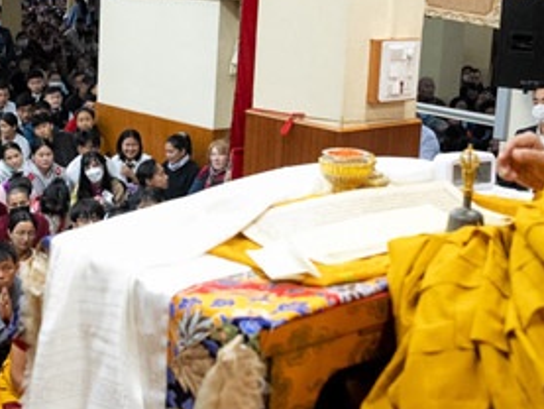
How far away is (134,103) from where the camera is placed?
10712 mm

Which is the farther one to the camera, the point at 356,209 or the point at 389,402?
the point at 356,209

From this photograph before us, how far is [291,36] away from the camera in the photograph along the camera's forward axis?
373 cm

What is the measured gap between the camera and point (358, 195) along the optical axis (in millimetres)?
2377

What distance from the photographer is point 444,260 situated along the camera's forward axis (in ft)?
6.51

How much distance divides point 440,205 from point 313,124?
119 cm

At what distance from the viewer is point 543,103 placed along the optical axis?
271 inches

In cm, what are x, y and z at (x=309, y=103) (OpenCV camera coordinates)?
(13, -35, 369)

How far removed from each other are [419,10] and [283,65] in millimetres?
529

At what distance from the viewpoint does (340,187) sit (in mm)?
2468

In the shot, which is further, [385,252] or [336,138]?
[336,138]

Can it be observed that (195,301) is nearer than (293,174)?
Yes

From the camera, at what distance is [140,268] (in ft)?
6.64

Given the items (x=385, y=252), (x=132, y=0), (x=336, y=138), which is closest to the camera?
(x=385, y=252)

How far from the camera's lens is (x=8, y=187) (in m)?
7.47

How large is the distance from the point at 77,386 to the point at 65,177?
6675 mm

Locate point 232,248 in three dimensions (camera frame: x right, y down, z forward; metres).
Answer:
(-0.08, 0.09, 2.19)

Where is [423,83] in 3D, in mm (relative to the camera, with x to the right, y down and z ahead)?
(1466, -1188, 10591)

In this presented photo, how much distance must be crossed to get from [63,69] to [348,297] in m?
12.4

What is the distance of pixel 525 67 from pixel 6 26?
8473mm

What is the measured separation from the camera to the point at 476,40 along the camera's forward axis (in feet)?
40.9

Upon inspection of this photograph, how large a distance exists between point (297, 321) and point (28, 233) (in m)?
4.76

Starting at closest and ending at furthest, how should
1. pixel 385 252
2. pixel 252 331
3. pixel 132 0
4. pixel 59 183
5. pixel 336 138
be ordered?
pixel 252 331 < pixel 385 252 < pixel 336 138 < pixel 59 183 < pixel 132 0
